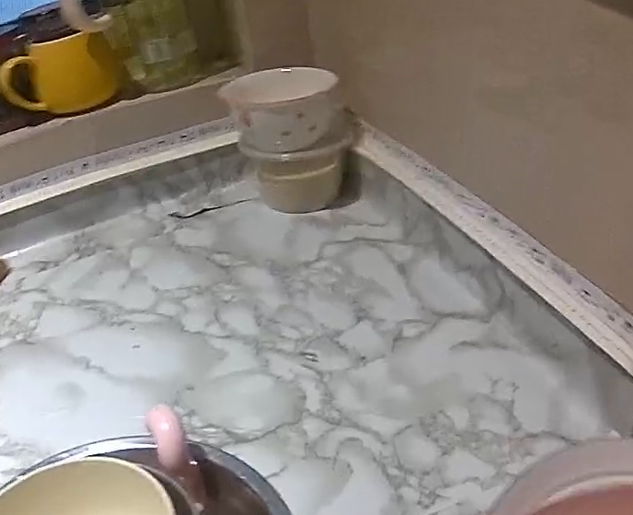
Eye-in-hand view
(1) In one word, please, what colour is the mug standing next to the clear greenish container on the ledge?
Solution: Yellow
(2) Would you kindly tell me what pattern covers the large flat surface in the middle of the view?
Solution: Grey and white marbling
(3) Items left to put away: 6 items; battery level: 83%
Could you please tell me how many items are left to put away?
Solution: 6 items
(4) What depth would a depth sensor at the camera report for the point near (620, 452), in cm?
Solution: About 36.9cm from the camera.
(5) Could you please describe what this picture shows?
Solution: A marbled grey and white surface with a raised border has stacked containers in its far corner, a yellow mug on a ledge behind it, and parts of other containers and a fingertip at the bottom edge.
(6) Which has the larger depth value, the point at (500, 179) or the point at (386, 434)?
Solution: That's the point at (500, 179).
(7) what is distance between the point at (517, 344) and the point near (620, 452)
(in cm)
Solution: 15.0cm
